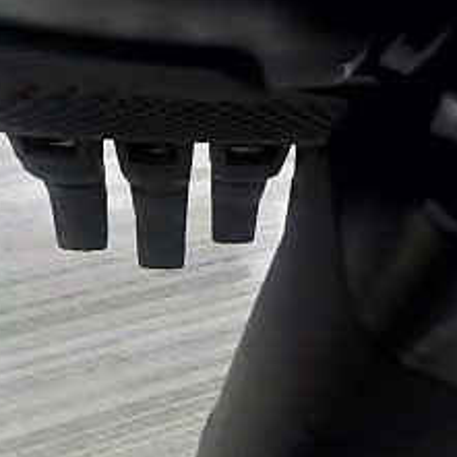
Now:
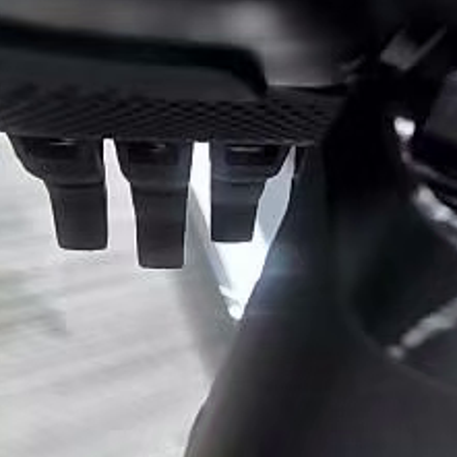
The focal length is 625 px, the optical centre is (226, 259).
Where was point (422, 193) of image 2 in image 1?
on the gripper
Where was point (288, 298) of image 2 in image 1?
on the gripper
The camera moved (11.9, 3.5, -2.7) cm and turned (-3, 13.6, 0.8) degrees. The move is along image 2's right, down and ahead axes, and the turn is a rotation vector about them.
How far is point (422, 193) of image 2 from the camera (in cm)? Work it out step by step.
In image 1: it moves with the camera, so can't triangulate
Estimated depth ~ 5.2 cm
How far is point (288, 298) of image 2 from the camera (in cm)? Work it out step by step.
In image 1: it moves with the camera, so can't triangulate
Estimated depth ~ 6.1 cm
